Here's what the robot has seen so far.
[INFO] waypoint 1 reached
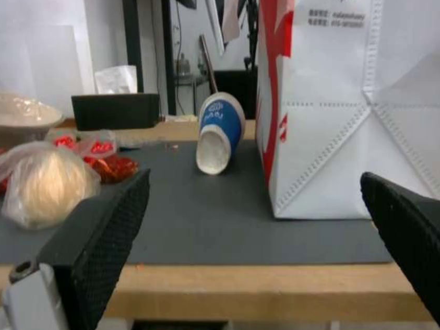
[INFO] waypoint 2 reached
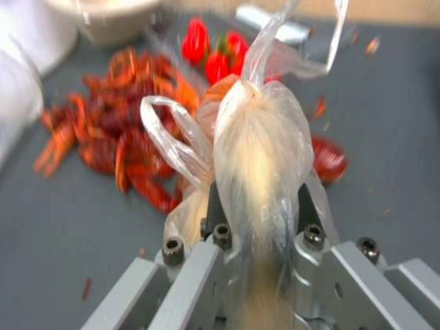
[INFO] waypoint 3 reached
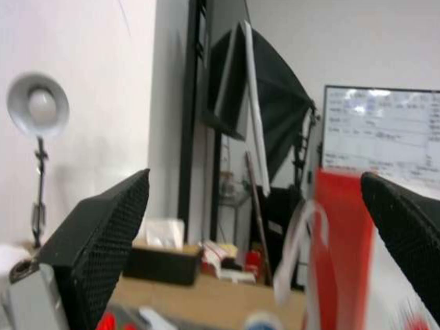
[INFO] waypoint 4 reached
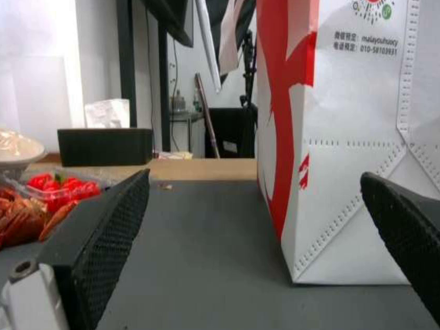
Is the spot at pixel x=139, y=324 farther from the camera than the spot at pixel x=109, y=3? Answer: No
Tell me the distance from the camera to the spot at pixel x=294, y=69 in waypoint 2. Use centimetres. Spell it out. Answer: Twenty-nine centimetres
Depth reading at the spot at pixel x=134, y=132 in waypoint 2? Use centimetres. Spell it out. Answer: Twenty-four centimetres
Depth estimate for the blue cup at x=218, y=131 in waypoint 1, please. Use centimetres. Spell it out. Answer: Thirty-nine centimetres
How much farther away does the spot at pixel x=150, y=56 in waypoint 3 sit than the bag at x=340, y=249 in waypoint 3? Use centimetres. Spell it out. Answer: Sixty-five centimetres
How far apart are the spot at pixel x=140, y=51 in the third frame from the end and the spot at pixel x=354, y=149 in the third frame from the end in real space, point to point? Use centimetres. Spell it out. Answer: Thirty-one centimetres
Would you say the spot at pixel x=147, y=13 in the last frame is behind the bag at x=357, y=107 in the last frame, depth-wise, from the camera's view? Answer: Yes
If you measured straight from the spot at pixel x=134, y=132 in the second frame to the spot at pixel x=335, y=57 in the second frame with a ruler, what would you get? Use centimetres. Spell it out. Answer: Twenty-four centimetres
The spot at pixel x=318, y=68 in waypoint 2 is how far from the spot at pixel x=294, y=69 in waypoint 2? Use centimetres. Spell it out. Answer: Three centimetres
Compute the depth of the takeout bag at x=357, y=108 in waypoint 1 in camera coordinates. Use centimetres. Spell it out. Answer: Twenty-four centimetres
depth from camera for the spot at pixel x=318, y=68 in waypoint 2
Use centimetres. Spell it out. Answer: Twenty-eight centimetres
